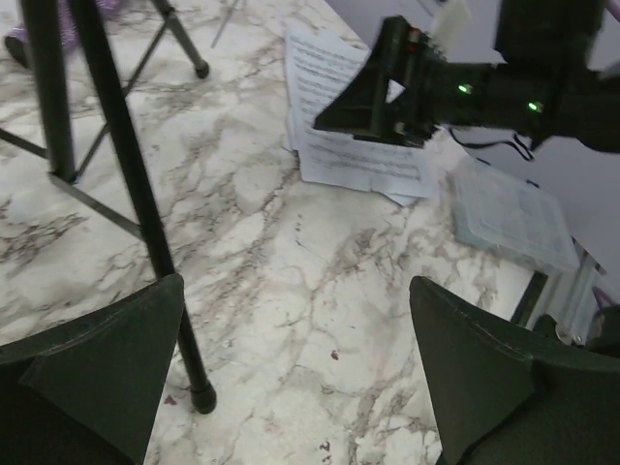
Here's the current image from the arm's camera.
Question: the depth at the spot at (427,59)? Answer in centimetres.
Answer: 33.9 cm

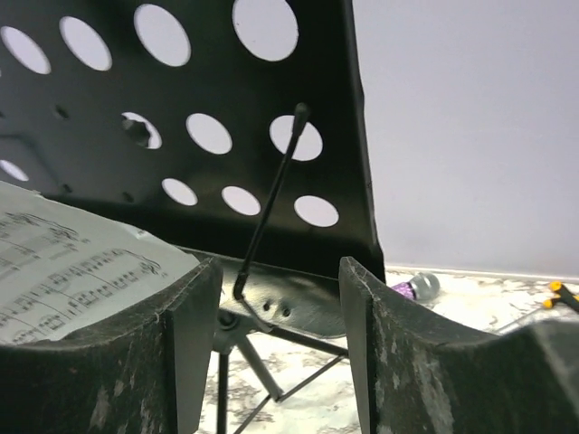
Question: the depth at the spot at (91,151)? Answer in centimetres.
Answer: 19.7 cm

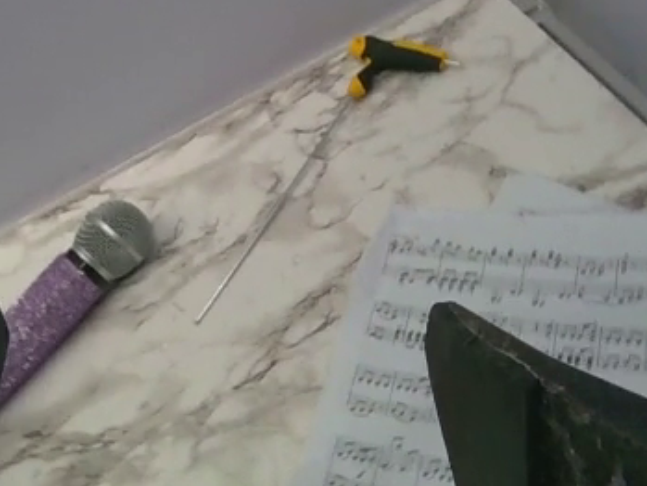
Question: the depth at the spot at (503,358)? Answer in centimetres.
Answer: 11.3 cm

